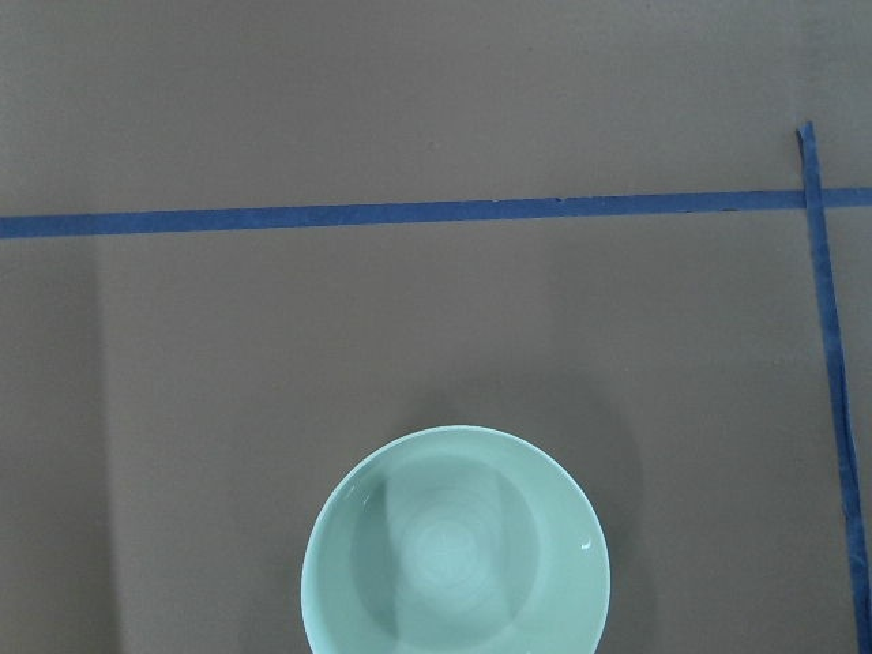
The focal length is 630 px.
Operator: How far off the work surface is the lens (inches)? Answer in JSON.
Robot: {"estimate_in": 11.4}
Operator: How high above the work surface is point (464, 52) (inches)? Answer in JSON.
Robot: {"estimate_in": 0.0}
